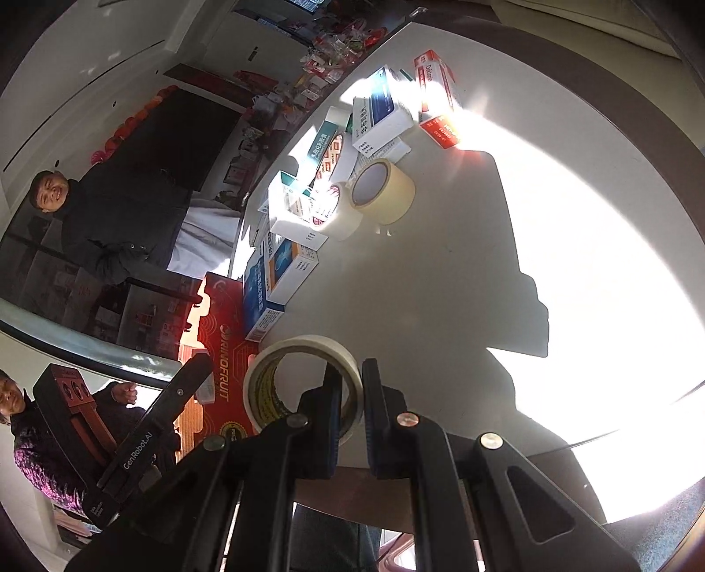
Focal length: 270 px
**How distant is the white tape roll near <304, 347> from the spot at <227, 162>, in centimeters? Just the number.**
294.3

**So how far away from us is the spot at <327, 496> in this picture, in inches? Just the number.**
7.0

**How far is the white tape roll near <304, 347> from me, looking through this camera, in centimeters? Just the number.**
10.3

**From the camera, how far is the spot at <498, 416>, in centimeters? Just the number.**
10.8

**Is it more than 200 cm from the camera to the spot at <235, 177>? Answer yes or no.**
yes

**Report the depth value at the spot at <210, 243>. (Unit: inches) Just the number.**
36.6

